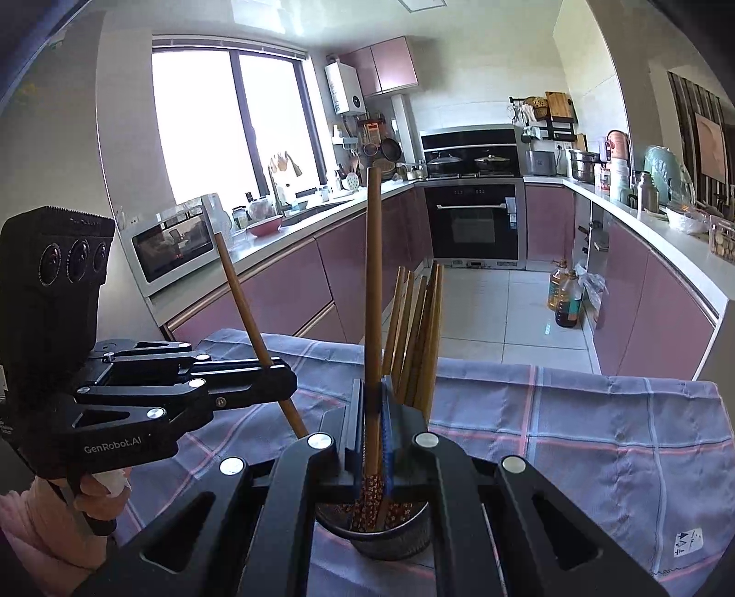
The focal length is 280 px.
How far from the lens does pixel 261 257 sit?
2.993 feet

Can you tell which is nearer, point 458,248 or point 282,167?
point 282,167

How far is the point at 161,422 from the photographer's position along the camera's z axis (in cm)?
7.4

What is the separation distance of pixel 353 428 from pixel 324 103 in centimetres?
258.8

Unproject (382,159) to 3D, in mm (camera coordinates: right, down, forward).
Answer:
(136, -1565, 2474)

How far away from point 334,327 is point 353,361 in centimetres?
95.9

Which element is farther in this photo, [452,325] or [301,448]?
[452,325]

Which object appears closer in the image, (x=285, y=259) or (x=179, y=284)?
(x=179, y=284)

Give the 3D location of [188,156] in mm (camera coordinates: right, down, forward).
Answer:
(-984, -879, 1110)

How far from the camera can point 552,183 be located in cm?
161.1

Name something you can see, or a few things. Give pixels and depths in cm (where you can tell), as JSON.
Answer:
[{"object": "cup", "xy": [391, 535], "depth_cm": 11.9}, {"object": "small printed label", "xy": [688, 542]}, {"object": "microwave", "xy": [172, 248], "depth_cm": 76.2}]

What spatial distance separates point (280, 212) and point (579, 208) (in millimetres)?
1934

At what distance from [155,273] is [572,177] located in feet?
8.29

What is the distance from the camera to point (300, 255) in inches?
42.83

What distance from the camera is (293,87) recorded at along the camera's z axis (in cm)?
172.9

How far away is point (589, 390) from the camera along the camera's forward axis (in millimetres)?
245

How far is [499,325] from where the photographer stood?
1.59 meters

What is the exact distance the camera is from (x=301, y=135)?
6.313 ft
